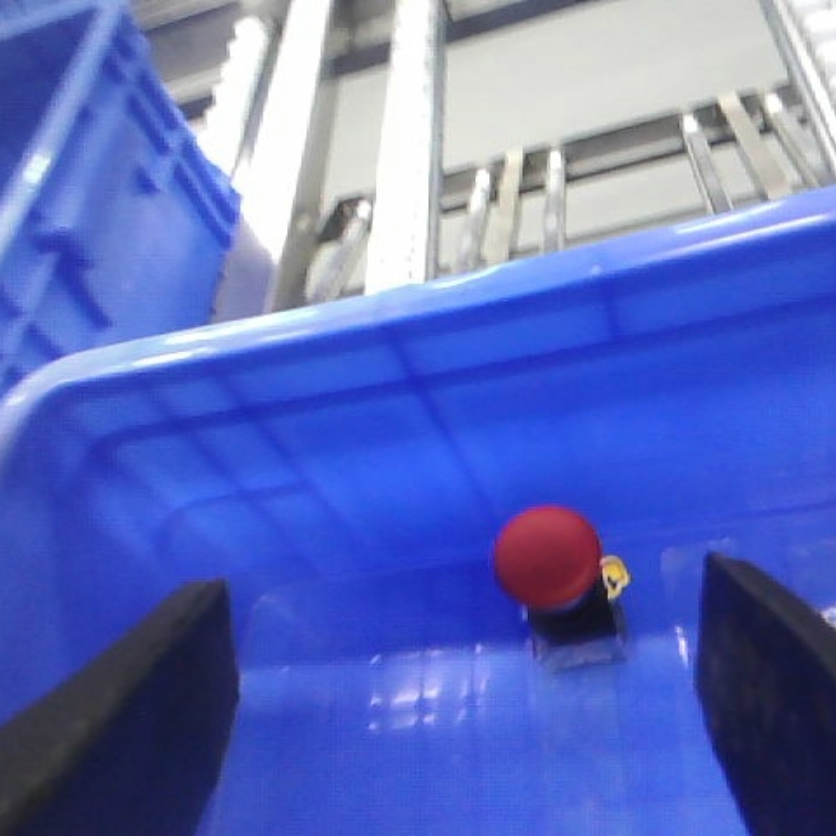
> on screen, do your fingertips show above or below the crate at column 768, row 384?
Below
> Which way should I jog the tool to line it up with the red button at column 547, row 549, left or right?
Right
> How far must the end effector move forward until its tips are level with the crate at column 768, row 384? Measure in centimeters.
17.9cm
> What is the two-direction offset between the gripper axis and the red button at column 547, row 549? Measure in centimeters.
Right 3.1cm, down 8.3cm
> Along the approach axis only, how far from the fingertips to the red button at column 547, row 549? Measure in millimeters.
163mm
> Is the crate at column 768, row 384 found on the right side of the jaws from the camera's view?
Yes
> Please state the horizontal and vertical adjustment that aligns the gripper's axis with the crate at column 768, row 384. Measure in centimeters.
Right 10.5cm, down 2.8cm
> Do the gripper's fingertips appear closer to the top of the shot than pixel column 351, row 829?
Yes
